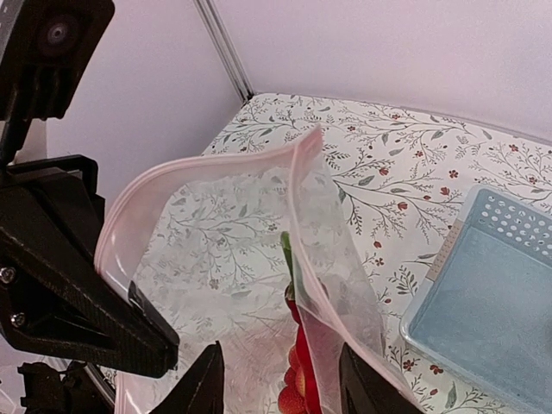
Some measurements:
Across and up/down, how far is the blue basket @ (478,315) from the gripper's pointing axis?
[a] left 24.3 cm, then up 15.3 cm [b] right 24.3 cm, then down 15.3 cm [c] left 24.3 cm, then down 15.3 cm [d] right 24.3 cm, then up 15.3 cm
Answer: b
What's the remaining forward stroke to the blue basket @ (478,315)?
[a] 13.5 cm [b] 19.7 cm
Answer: a
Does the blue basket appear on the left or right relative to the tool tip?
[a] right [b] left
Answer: a
